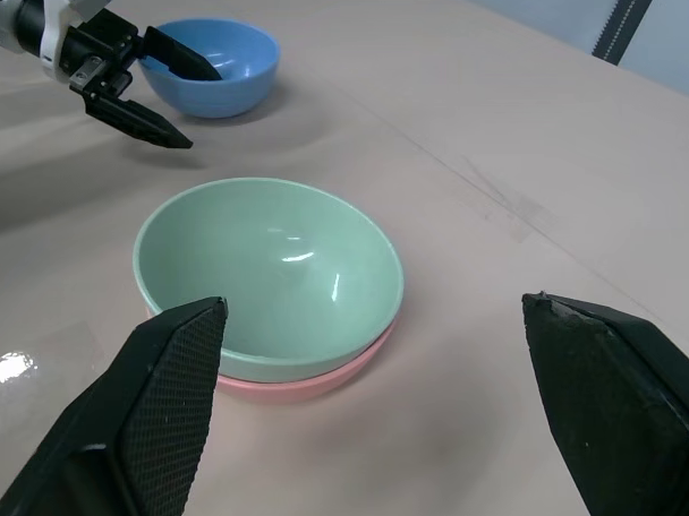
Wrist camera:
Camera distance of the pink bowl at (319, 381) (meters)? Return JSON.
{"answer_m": 0.209}
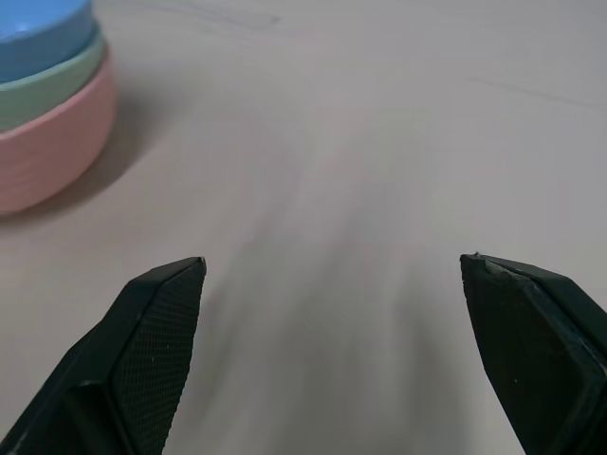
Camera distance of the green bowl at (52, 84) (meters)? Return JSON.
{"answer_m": 0.153}
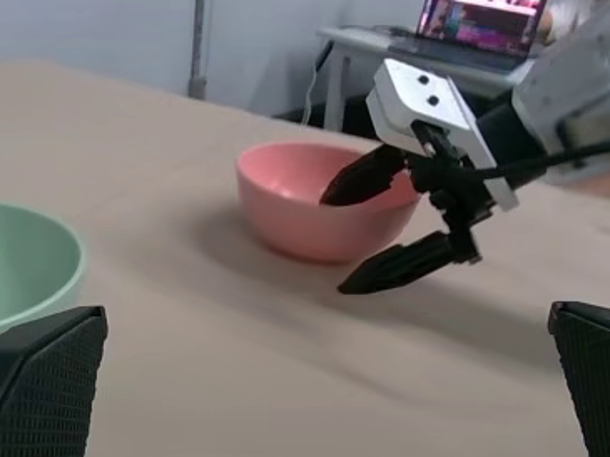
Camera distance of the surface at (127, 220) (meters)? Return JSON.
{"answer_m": 0.485}
